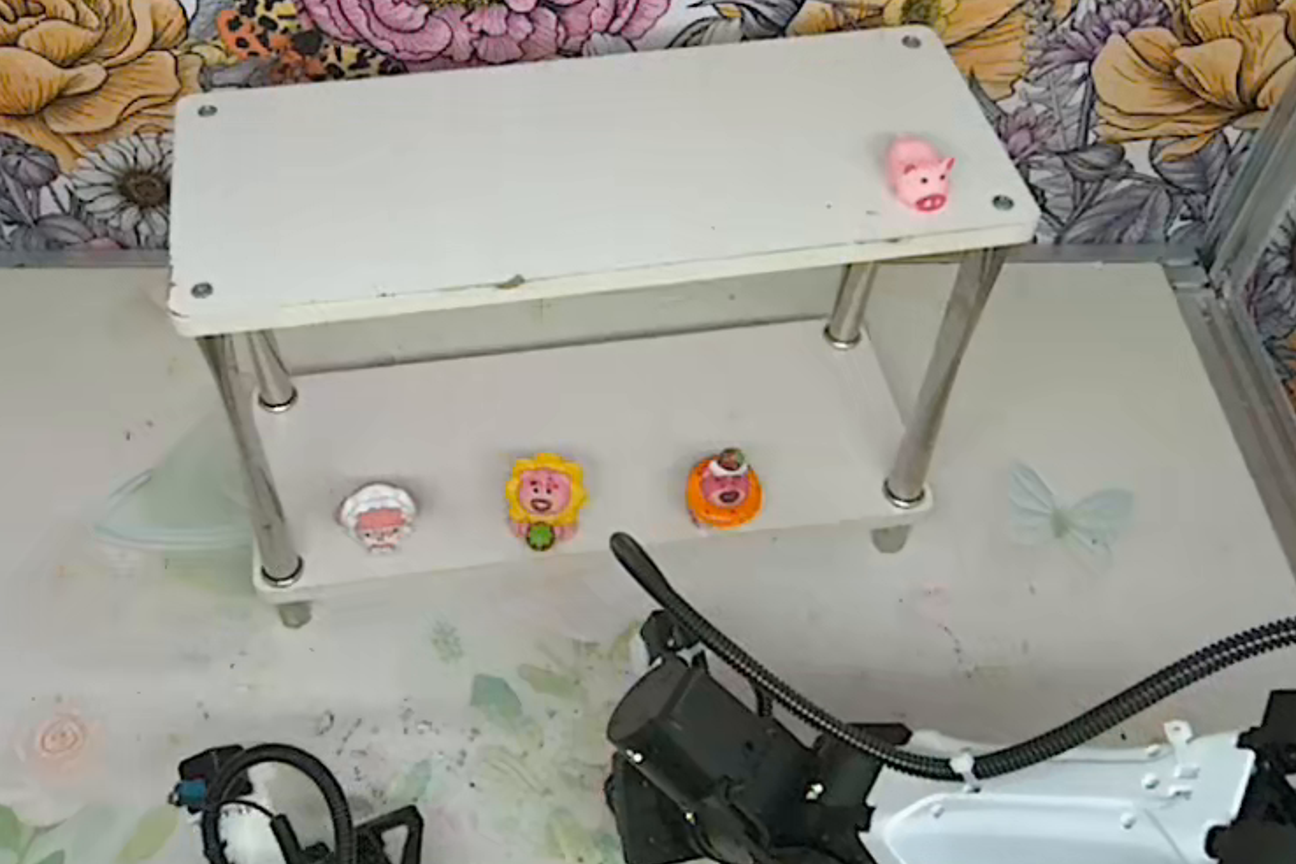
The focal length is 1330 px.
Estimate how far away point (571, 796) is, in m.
0.907
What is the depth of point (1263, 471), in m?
1.111
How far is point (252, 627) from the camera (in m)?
0.986
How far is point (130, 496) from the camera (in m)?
1.071
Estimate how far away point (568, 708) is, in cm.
94.9
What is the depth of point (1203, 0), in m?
1.077
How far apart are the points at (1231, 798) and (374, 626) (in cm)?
62.0
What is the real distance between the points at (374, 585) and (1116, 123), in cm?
75.8
